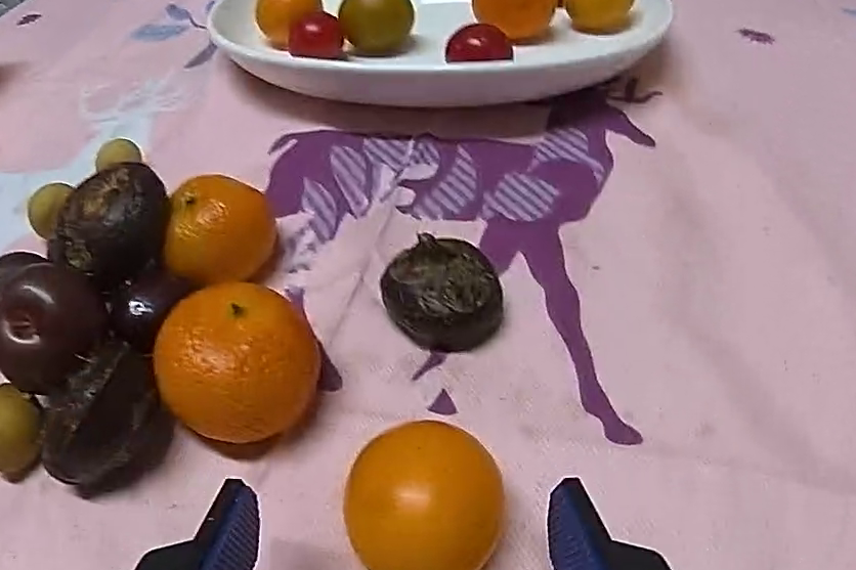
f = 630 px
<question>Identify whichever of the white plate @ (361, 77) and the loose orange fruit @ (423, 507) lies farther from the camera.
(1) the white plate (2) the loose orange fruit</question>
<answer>1</answer>
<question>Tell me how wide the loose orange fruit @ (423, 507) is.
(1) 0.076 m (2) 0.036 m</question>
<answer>2</answer>
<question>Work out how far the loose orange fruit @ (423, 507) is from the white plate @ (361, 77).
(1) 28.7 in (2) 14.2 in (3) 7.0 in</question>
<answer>3</answer>
